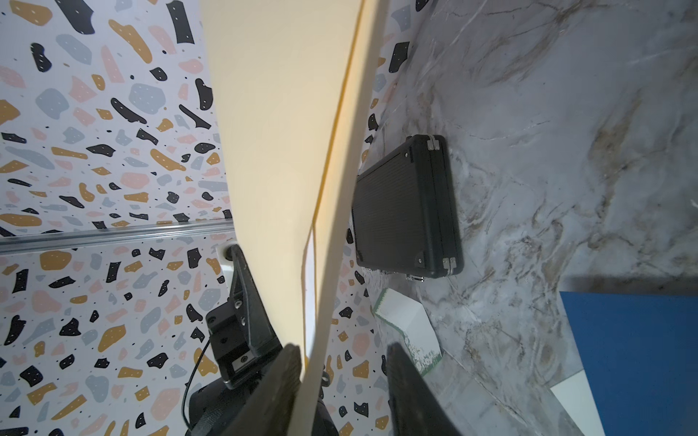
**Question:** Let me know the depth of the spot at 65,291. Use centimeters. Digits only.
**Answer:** 62.5

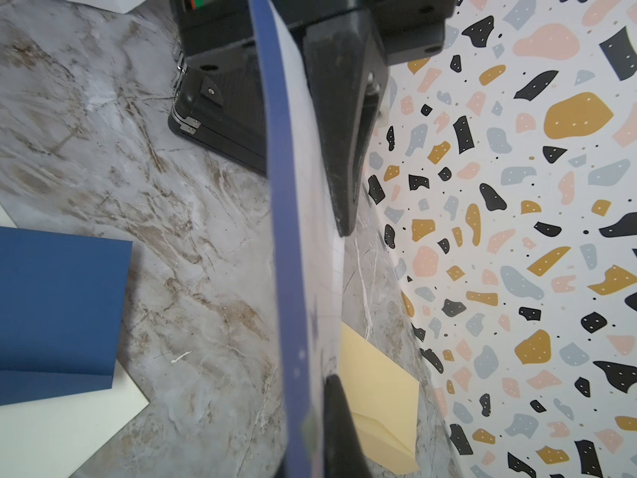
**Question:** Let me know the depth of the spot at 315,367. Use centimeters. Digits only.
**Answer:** 6.3

